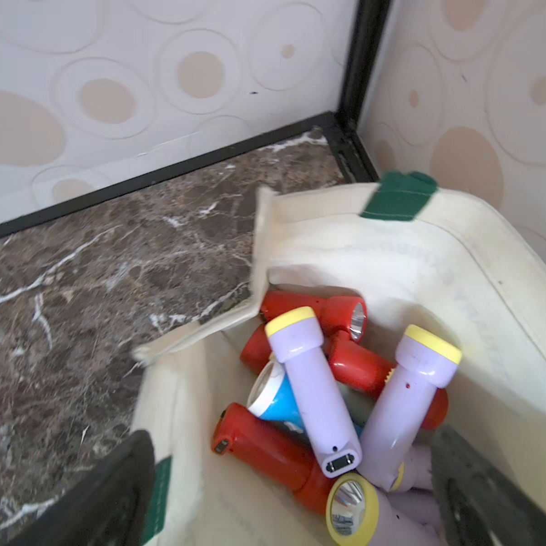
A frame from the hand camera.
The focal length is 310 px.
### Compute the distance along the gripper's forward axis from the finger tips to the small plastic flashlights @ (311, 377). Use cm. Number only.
12.1

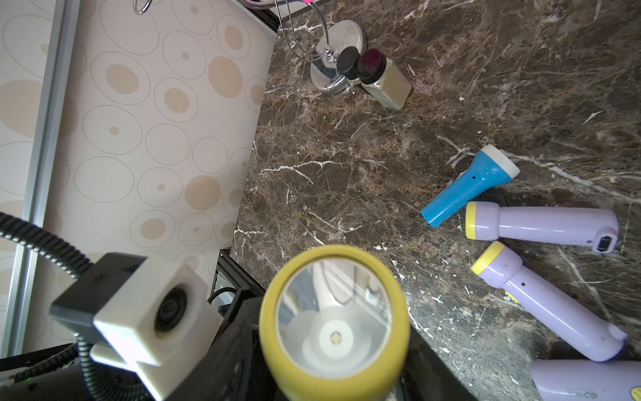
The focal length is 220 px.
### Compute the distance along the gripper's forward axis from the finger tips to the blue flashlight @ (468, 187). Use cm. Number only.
19.9

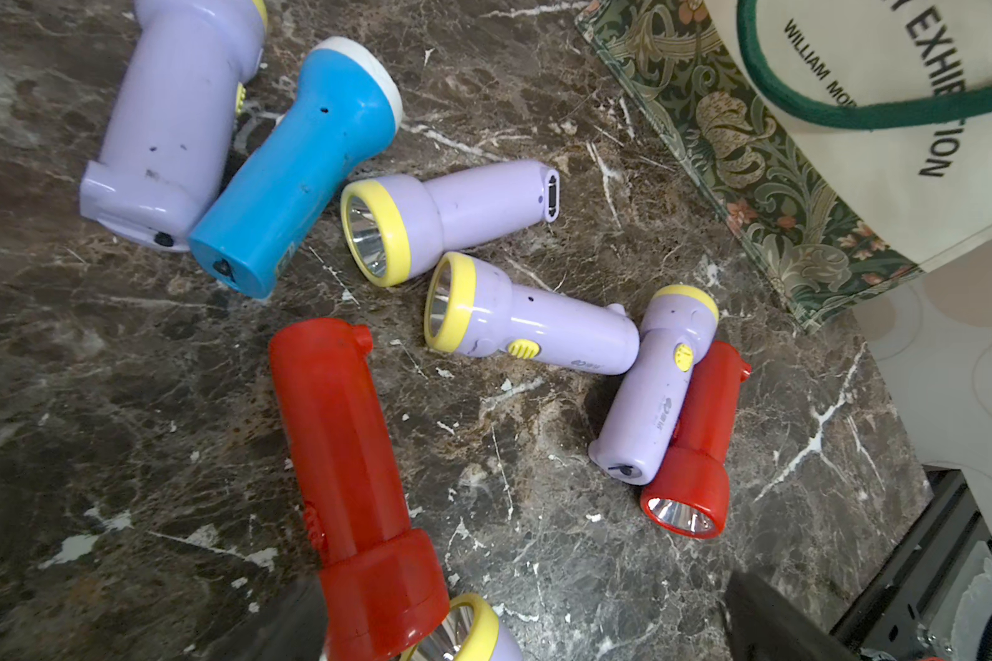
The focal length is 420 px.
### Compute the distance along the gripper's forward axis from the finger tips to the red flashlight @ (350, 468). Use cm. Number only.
6.1

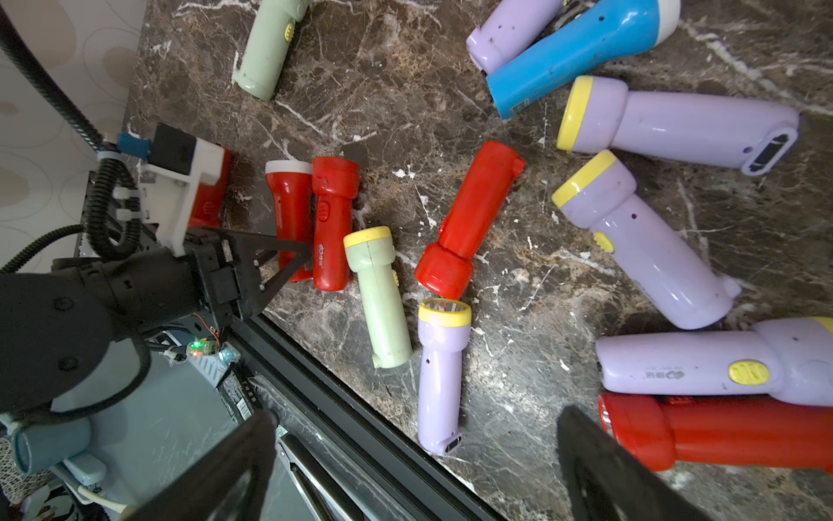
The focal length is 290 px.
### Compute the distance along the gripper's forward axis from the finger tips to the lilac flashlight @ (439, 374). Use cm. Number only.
11.4

